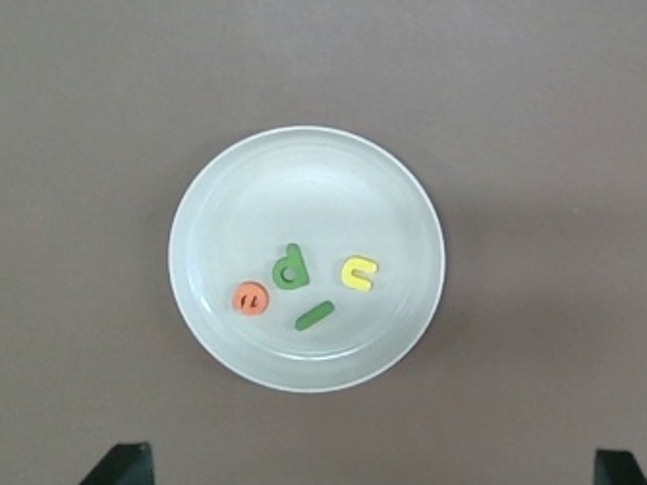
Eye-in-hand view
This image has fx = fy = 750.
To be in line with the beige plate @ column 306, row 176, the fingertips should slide 3.0 in left.
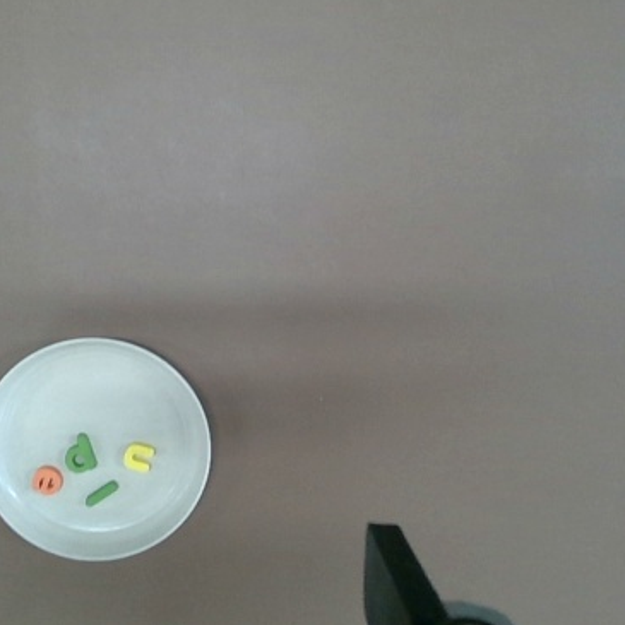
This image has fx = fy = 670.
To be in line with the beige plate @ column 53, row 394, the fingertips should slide 5.1 in left.
